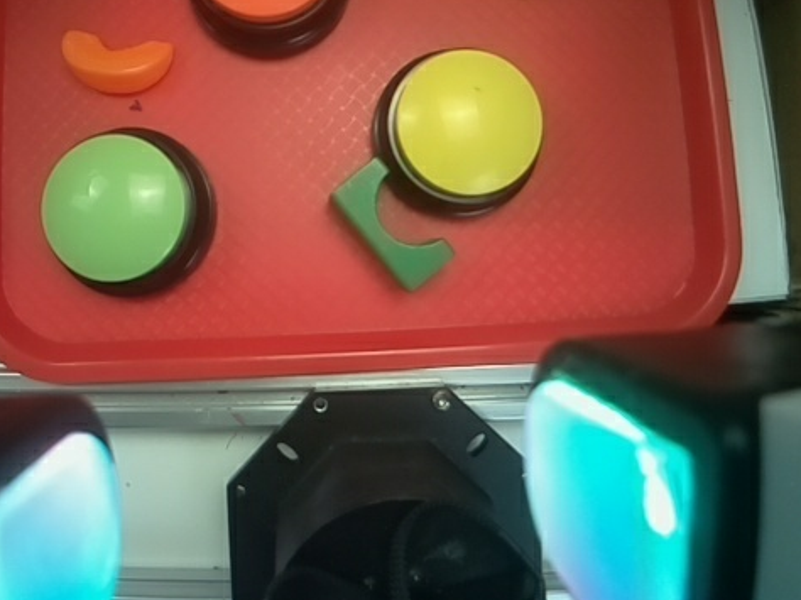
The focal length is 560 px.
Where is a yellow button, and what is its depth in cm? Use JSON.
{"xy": [465, 124], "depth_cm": 26.7}
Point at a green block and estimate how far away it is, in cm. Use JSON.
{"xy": [394, 235], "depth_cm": 29.5}
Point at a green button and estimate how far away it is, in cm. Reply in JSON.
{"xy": [117, 207], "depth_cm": 26.3}
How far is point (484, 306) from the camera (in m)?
0.296
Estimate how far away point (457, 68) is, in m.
0.269
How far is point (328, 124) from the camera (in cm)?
30.1
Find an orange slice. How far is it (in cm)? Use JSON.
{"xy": [117, 60], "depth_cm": 29.1}
